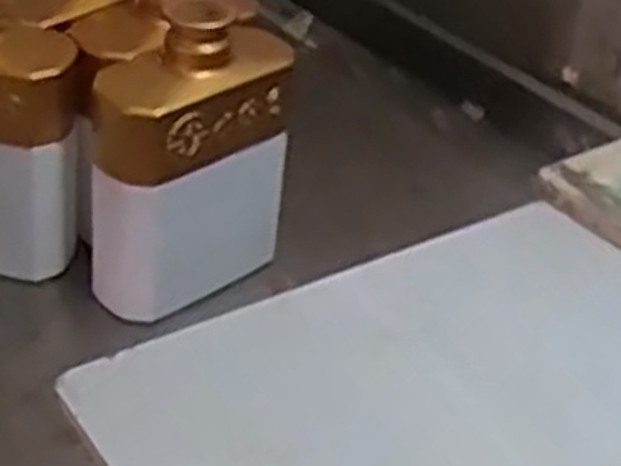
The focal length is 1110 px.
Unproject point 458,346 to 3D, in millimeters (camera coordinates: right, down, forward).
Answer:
(66, 50, 514)

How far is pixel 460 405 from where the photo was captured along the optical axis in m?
0.534

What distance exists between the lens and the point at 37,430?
0.540m

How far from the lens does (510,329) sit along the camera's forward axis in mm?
519

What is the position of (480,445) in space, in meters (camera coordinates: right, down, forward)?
(0.080, 0.101, 0.551)

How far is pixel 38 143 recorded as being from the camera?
1.863 feet

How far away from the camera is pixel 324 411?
0.508 metres

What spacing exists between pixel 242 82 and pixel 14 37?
0.395 ft

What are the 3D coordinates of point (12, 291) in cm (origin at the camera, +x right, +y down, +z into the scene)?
(-16.5, 3.3, 60.3)

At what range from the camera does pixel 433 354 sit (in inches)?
20.09

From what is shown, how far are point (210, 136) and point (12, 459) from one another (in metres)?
0.182

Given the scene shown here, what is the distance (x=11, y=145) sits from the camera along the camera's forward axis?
55.9 cm

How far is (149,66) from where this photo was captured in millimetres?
550

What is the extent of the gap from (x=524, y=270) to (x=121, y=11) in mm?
253

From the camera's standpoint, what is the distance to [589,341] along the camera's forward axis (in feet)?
1.758

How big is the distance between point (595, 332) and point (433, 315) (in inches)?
3.48

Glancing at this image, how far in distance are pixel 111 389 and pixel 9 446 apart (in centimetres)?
15.5
